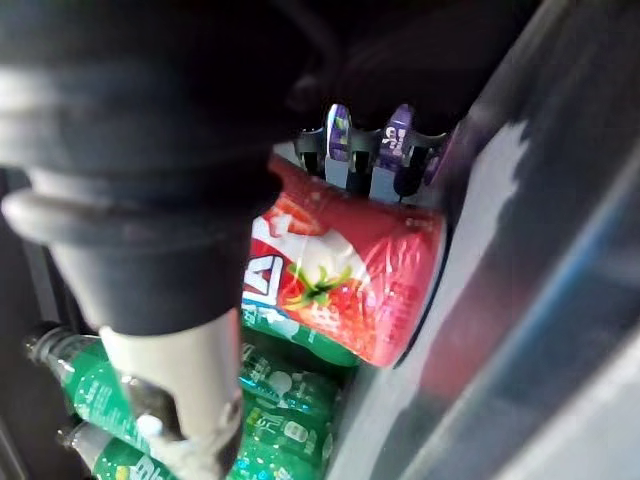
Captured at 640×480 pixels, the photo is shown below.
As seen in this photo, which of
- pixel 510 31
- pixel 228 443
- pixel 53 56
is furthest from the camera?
pixel 228 443

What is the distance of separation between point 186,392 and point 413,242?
0.236 ft

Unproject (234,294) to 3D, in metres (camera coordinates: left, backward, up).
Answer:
(0.018, -0.069, -0.010)

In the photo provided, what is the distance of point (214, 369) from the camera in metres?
0.07

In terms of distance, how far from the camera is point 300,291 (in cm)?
9.9

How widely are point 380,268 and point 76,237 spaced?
0.233 feet

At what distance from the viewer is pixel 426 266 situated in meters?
0.09

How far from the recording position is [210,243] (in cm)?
5.7

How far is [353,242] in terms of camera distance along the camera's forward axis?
0.09 meters

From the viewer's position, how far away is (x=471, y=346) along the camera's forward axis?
65 millimetres

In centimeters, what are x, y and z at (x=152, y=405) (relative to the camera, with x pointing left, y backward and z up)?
(3.9, -7.3, -3.8)

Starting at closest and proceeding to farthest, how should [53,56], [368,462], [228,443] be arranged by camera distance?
[53,56], [228,443], [368,462]

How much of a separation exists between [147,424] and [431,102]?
11.1 centimetres

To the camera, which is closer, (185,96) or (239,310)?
(185,96)

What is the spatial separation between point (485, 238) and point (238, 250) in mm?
60

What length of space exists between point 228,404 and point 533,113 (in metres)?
0.10

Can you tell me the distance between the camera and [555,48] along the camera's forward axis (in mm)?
60

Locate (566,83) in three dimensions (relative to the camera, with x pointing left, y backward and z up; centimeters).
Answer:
(-4.0, -4.7, 2.7)

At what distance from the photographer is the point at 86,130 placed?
1.67 inches

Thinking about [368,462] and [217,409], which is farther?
[368,462]

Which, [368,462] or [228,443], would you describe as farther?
[368,462]

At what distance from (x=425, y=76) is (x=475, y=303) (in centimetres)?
5.4

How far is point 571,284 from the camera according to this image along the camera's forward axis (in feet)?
0.14
